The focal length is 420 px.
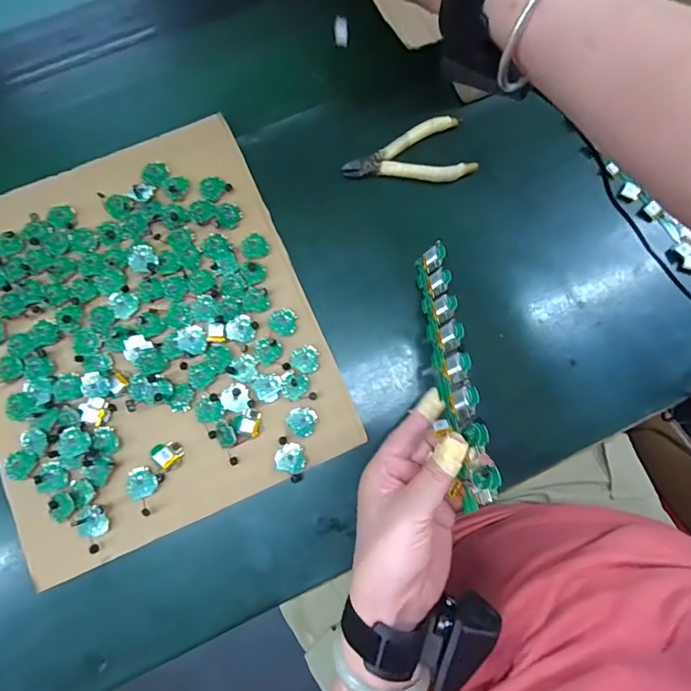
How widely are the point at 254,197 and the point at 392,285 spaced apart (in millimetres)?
157

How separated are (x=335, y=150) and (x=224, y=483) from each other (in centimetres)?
32.5

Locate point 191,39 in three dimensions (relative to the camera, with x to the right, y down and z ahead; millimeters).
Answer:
(-185, -368, 510)

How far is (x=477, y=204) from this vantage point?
41.9 cm

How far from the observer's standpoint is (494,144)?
41.2 centimetres

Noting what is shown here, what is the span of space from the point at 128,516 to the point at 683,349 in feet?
1.676

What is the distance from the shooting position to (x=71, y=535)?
344mm

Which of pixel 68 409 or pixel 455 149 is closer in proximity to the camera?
pixel 68 409

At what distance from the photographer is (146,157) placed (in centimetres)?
40.3

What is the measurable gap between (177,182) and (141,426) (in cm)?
22.6

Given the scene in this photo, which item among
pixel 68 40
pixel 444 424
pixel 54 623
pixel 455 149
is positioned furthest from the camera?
pixel 68 40

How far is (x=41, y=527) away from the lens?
0.347m

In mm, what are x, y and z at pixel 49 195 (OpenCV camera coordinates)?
(-278, -141, 398)

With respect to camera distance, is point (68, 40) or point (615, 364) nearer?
point (615, 364)

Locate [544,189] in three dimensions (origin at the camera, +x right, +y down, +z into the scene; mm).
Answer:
(191, -149, 407)

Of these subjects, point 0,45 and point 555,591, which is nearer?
point 555,591

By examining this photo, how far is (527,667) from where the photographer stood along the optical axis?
0.278 m

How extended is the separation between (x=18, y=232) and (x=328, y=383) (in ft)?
1.033

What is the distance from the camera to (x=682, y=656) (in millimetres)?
234

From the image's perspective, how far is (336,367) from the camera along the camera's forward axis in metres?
0.381

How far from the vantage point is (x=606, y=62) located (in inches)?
8.71

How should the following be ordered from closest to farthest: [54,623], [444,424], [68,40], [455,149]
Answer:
[444,424]
[54,623]
[455,149]
[68,40]

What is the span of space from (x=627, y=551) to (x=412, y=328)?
25.1 cm
